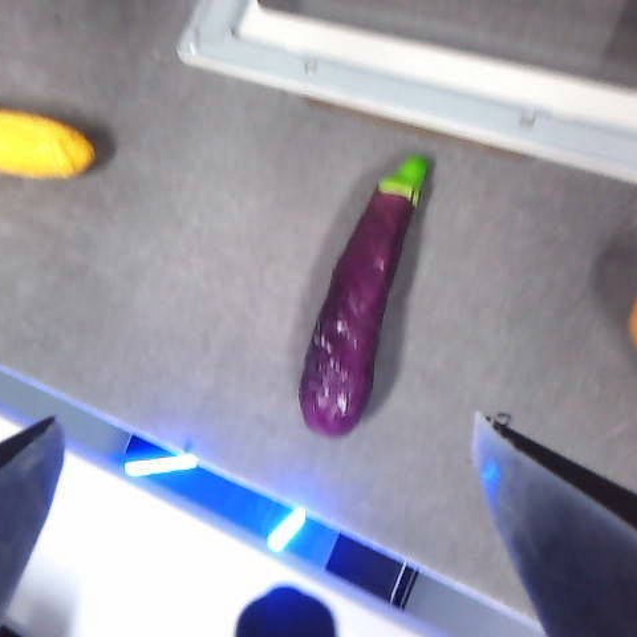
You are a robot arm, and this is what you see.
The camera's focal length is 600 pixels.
(1) How wide should I open the fingers to get around the eggplant?
Solution: about 1.3 inches
(2) Which is closer to the camera if you compare the corn cob and the oven door?
Solution: the oven door
(3) Roughly how long would you say the eggplant is?
Solution: about 6.1 inches
